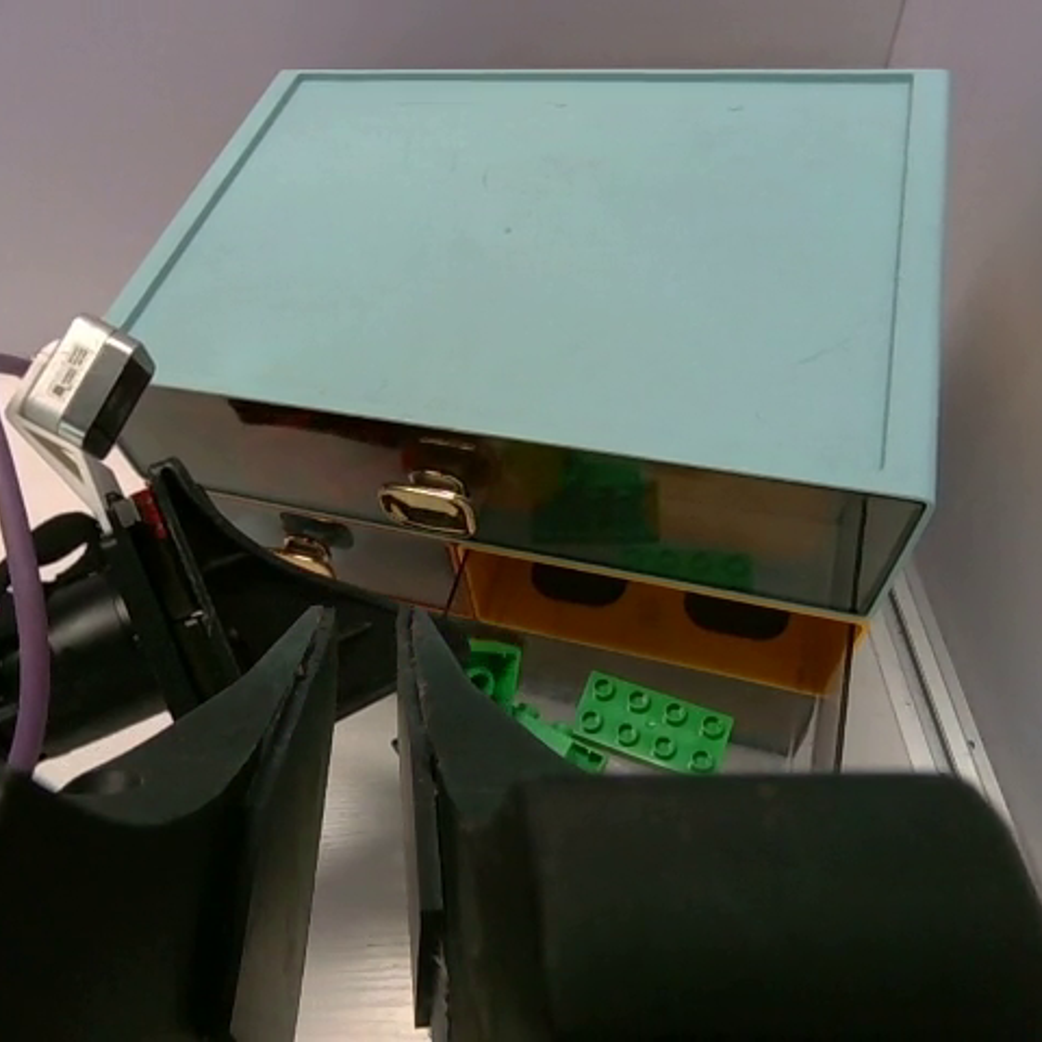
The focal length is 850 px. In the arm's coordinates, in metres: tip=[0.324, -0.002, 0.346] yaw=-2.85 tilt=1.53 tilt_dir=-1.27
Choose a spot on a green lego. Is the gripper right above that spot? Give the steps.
Green lego: at (634, 721)
Going straight down, the gripper lands at: (452, 815)
Offset right in the picture ~ 0.062 m
Offset up in the picture ~ 0.083 m
Picture right, in the arm's axes = (cos(yaw), sin(yaw)) = (cos(-2.85), sin(-2.85)) = (-0.958, -0.287)
Picture up, in the arm's axes = (-sin(yaw), cos(yaw)) = (0.287, -0.958)
Move = offset right * picture right + offset up * picture up = 0.062 * (-0.958, -0.287) + 0.083 * (0.287, -0.958) = (-0.036, -0.097) m
Target = tip + move = (0.324, -0.002) + (-0.036, -0.097) = (0.288, -0.099) m
Length of the move = sqrt((-0.036)**2 + (-0.097)**2) = 0.103 m
Lined up (within 0.02 m)? 0.103 >= 0.02, so no
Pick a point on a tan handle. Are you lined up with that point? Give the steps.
Tan handle: at (433, 504)
Going straight down, the gripper lands at: (452, 815)
Offset right in the picture ~ -0.009 m
Offset up in the picture ~ 0.131 m
Picture right, in the arm's axes = (cos(yaw), sin(yaw)) = (cos(-2.85), sin(-2.85)) = (-0.958, -0.287)
Picture up, in the arm's axes = (-sin(yaw), cos(yaw)) = (0.287, -0.958)
Move = offset right * picture right + offset up * picture up = -0.009 * (-0.958, -0.287) + 0.131 * (0.287, -0.958) = (0.046, -0.123) m
Target = tip + move = (0.324, -0.002) + (0.046, -0.123) = (0.370, -0.125) m
Length of the move = sqrt(0.046**2 + (-0.123)**2) = 0.131 m
Lined up (within 0.02 m)? 0.131 >= 0.02, so no
